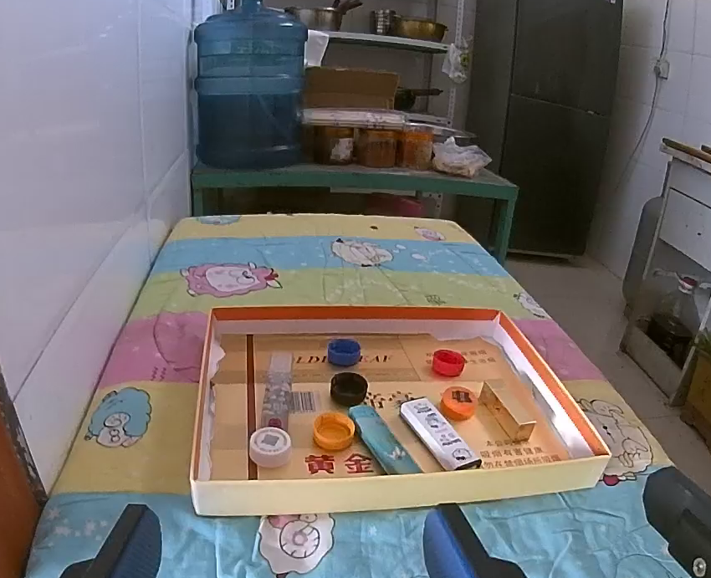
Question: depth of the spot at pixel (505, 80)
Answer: 204.3cm

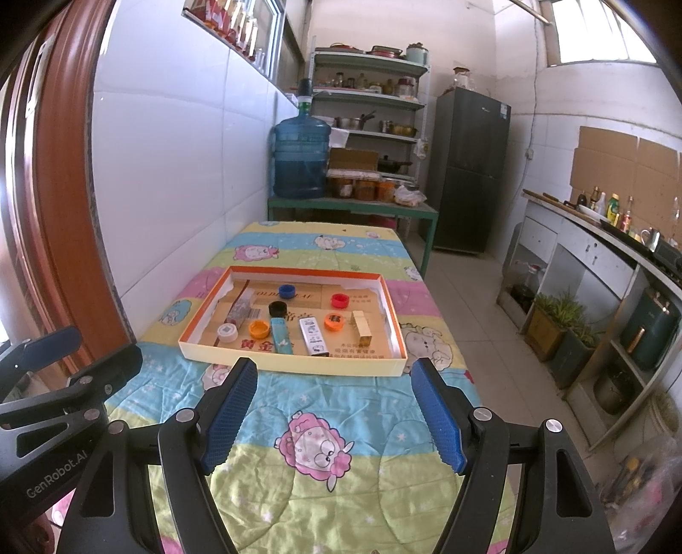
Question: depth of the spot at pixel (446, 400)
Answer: 8.1cm

